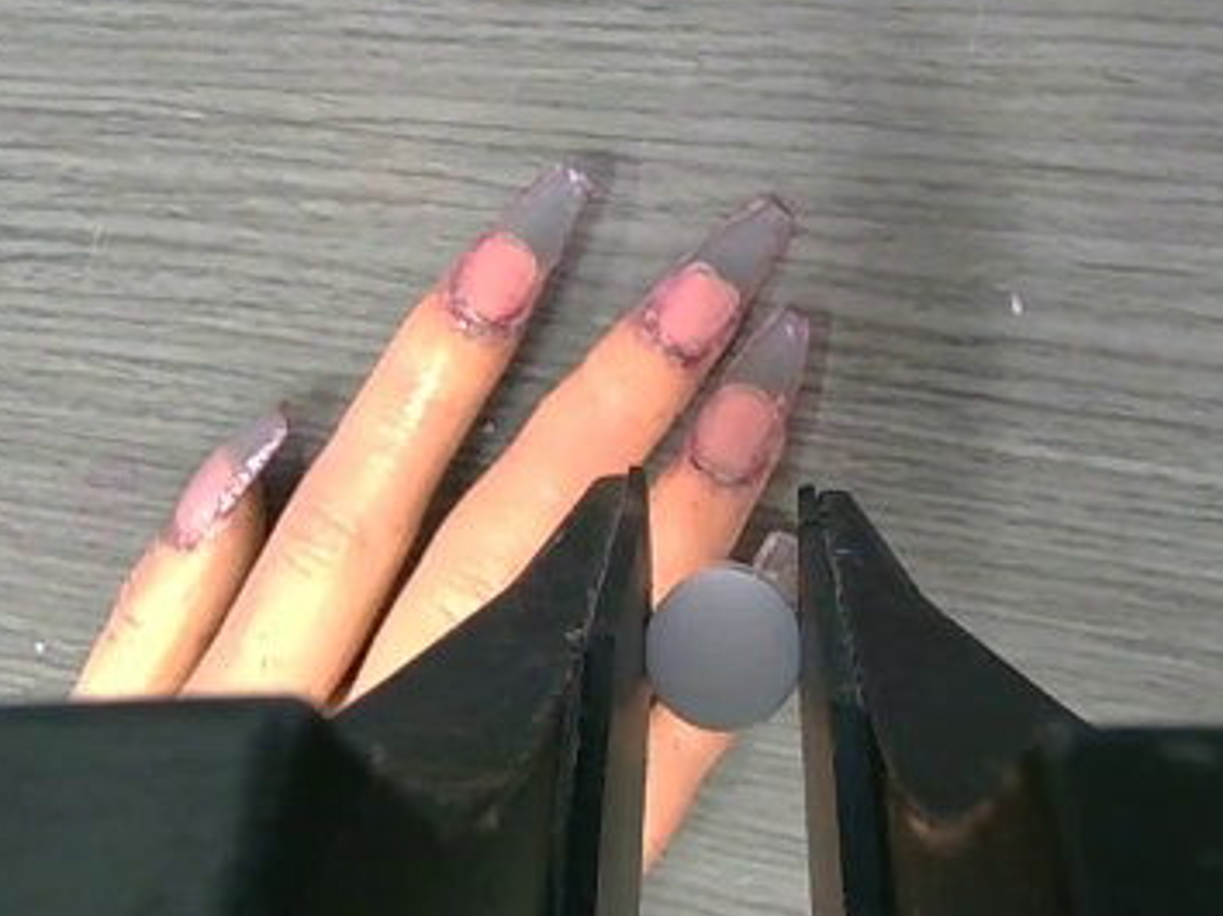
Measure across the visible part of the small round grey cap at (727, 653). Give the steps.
Real size ≈ 1.4 cm
Opposite edges: (669, 595), (779, 705)
Size in pixels = √((779 − 669)² + (705 − 595)²) = 156 px
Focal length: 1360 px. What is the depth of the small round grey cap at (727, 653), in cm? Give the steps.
Depth = focal length × real size ÷ size in pixels = 1360 × 1.4 ÷ 156 = 12.2 cm
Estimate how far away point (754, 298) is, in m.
0.178
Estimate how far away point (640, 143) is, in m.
0.178
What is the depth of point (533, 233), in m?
0.171
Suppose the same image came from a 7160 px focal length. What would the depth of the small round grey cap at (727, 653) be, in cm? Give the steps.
Depth = focal length × real size ÷ size in pixels = 7160 × 1.4 ÷ 156 = 64.3 cm
